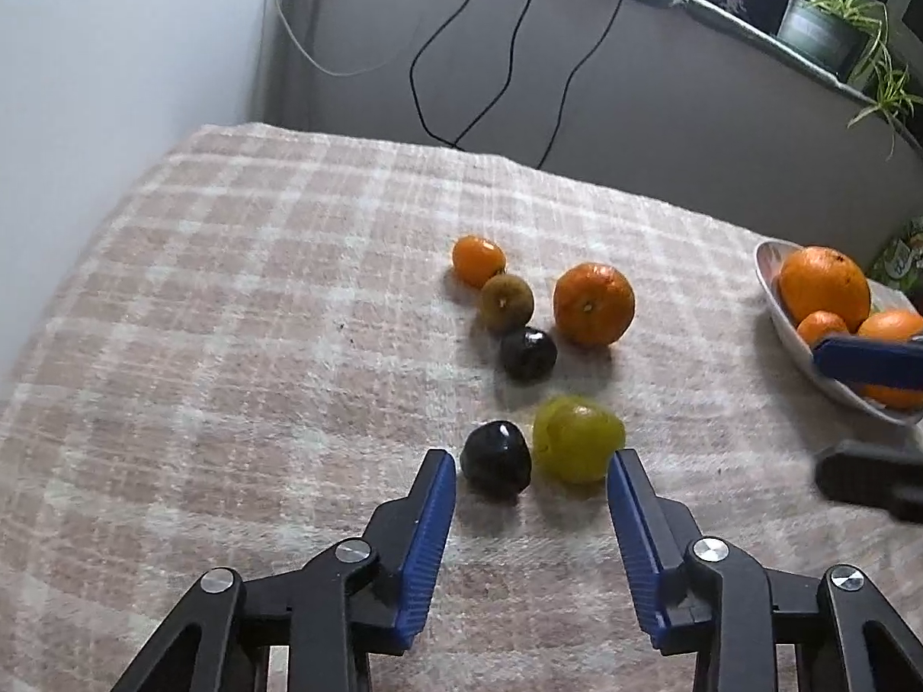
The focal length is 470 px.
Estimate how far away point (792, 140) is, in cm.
63.4
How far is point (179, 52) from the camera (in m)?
0.22
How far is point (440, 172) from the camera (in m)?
0.30
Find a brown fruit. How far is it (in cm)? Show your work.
Position in the image: (507, 302)
Edge pixels: (478, 314), (532, 292)
Size in the image = sqrt((532 - 478)**2 + (314 - 292)**2) = 58 px
True size ~ 2.6 cm
Depth = focal length * true size / size in the image = 470 * 2.6 / 58 = 21.1 cm
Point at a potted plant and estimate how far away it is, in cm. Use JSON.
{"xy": [824, 18], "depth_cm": 51.7}
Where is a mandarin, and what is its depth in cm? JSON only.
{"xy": [593, 302], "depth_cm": 20.9}
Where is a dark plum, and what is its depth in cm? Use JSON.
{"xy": [496, 460], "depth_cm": 15.2}
